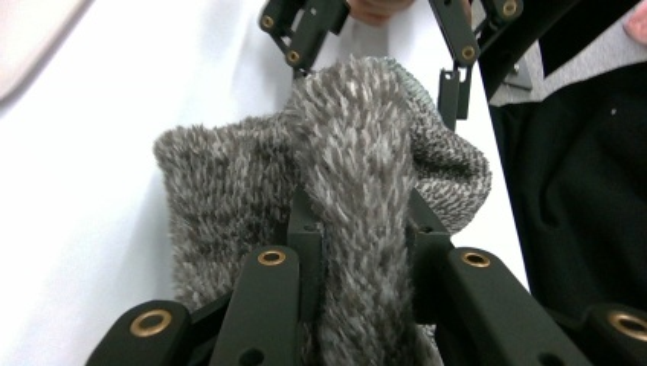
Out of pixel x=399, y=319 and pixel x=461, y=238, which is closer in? pixel x=399, y=319
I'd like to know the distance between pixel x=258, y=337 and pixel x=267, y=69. approximately 19.0 cm
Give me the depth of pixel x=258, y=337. approximately 5.1 cm
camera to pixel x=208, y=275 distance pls approximately 11.6 cm
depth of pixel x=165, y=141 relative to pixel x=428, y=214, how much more approximately 3.3 cm
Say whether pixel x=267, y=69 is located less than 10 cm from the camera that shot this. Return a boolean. false
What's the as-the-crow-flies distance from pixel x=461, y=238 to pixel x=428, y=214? approximately 11.9 cm
